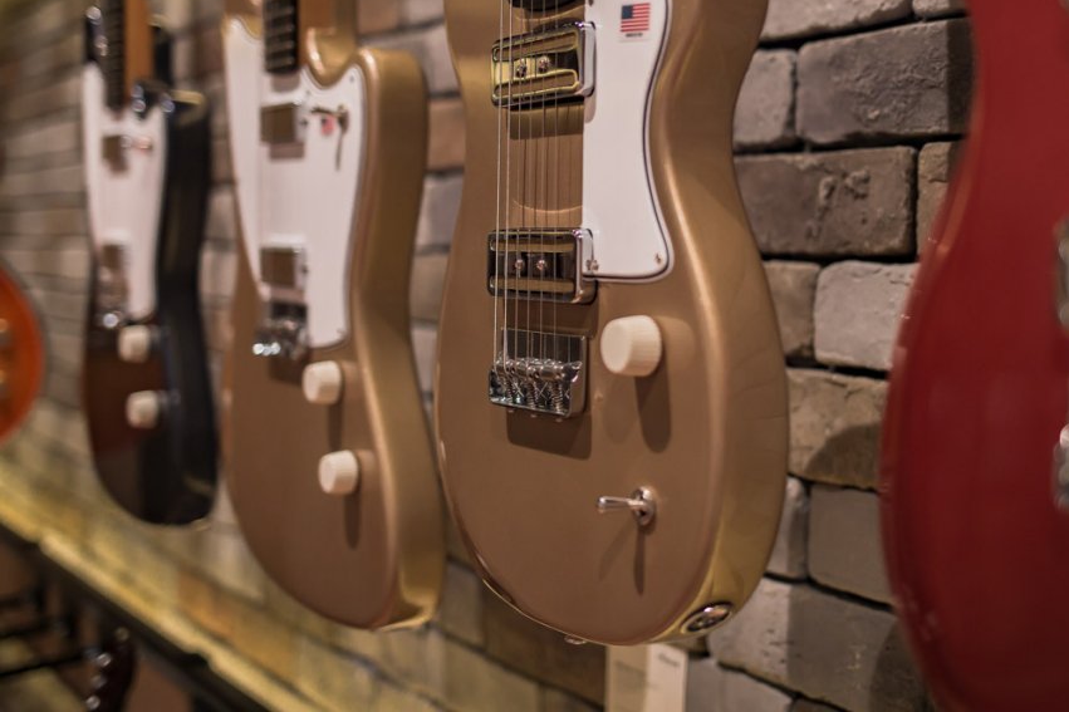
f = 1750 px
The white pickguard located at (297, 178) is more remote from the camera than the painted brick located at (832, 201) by 20 centimetres.
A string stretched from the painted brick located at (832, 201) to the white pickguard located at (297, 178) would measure 38 centimetres.
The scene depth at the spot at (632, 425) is 83 centimetres.
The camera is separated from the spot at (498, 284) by 92 centimetres.
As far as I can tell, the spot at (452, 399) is 95 centimetres from the camera.
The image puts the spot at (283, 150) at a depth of 115 centimetres.
